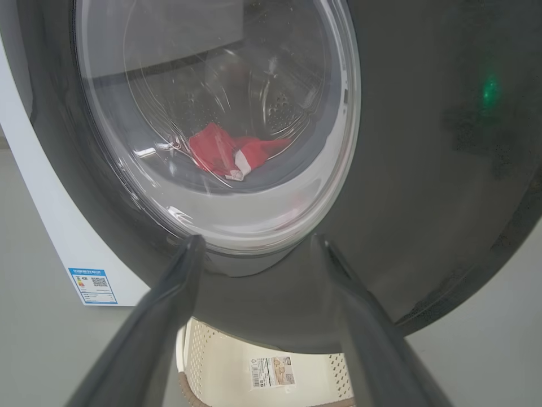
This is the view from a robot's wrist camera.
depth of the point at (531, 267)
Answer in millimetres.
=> Around 795 mm
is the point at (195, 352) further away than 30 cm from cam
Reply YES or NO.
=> YES
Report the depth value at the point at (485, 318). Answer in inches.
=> Around 25.3 in
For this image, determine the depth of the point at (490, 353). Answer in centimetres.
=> Around 57.4 cm
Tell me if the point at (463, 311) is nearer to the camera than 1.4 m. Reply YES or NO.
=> YES
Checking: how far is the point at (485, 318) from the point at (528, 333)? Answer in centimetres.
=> Around 9.1 cm
